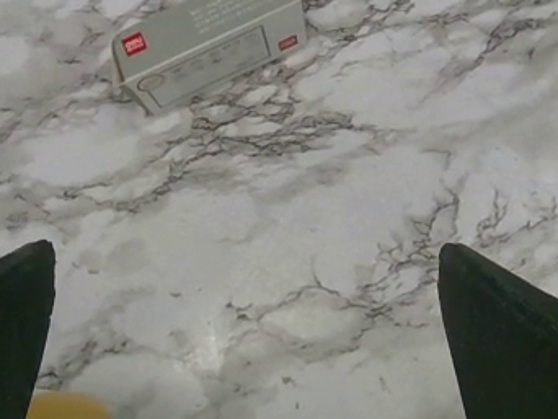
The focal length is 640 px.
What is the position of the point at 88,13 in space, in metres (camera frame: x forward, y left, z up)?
(0.439, 0.133, 0.137)

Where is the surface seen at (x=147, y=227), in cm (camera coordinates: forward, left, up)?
(39.6, 8.1, -1.1)

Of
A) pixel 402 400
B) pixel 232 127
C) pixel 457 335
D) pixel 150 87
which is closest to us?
pixel 457 335

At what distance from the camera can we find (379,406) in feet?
1.168

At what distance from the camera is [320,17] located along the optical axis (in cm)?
41.7

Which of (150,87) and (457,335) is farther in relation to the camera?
(150,87)

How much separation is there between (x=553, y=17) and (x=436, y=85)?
0.088 metres

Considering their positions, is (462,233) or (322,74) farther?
(322,74)

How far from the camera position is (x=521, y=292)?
0.361ft

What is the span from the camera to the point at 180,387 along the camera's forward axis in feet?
1.218

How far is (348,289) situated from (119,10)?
246mm

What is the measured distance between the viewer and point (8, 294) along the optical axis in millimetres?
122

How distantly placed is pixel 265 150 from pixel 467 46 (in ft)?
0.472

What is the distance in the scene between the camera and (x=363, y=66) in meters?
0.405

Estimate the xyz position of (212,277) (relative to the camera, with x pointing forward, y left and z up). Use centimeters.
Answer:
(38.4, 3.9, -4.0)

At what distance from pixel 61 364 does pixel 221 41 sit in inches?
8.37

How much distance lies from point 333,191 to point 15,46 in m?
0.246

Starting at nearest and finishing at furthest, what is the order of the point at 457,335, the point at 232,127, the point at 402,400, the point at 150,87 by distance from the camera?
1. the point at 457,335
2. the point at 402,400
3. the point at 150,87
4. the point at 232,127

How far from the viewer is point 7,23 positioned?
44.5cm

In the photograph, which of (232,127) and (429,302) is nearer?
(429,302)

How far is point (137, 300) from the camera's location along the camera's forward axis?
0.386m

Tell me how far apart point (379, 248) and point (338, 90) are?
0.341ft

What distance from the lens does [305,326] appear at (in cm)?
37.1
